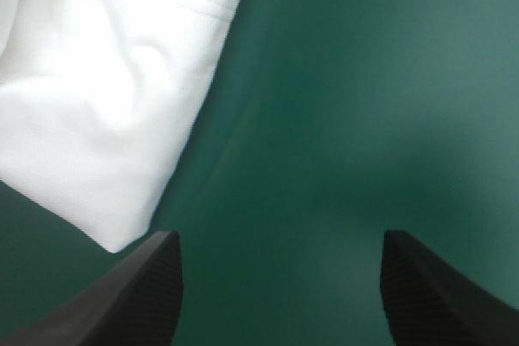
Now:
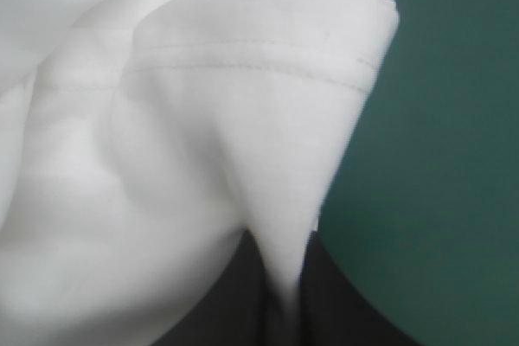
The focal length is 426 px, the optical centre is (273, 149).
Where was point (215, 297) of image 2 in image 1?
on the gripper
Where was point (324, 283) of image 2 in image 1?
on the gripper
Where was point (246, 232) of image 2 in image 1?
moved
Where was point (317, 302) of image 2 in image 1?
on the gripper
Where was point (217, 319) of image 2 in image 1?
on the gripper
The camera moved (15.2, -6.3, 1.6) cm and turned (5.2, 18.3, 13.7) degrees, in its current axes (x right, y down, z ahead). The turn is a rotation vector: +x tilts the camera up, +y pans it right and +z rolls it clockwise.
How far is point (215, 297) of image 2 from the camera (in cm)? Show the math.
Match in image 1: it moves with the camera, so can't triangulate
Depth: about 8.4 cm
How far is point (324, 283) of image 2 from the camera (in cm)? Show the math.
Match in image 1: it moves with the camera, so can't triangulate
Depth: about 8.9 cm
